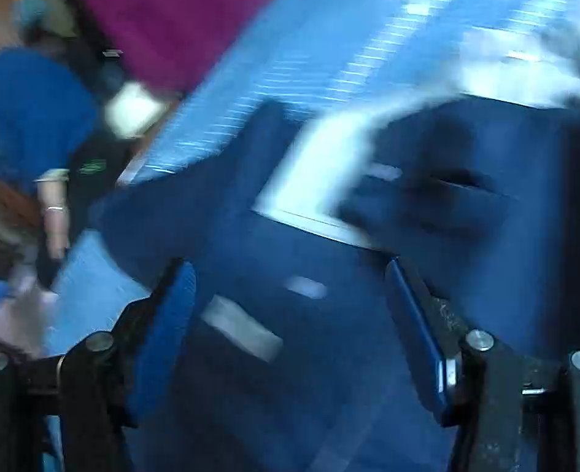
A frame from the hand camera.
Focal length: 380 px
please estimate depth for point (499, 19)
25.7 cm

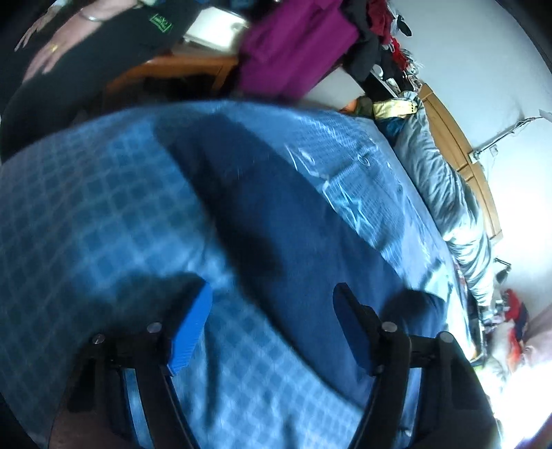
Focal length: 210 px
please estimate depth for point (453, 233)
90.4 cm

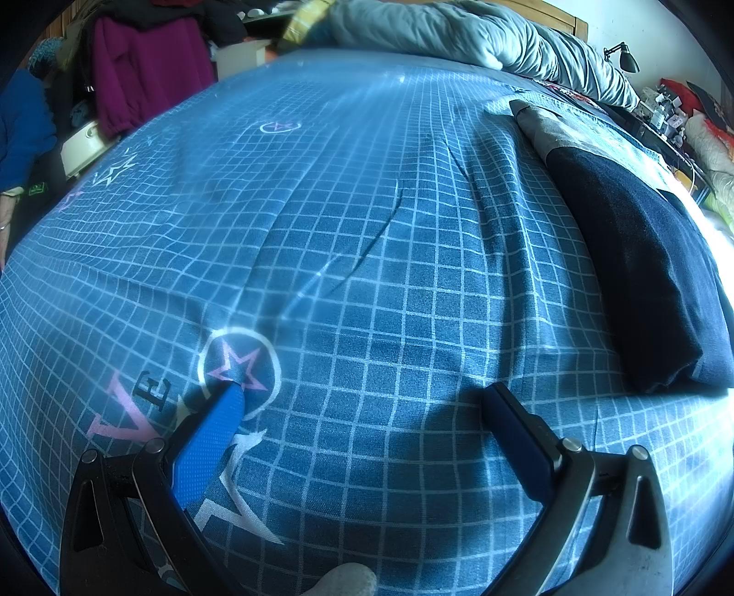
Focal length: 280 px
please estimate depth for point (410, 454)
9.8 cm

